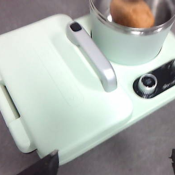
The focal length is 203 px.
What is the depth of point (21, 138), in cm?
30.3
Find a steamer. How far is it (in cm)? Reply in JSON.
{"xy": [125, 44], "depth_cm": 35.1}
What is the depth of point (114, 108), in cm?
32.4
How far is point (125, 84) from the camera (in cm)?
38.5
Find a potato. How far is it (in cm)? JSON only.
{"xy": [131, 14], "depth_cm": 35.6}
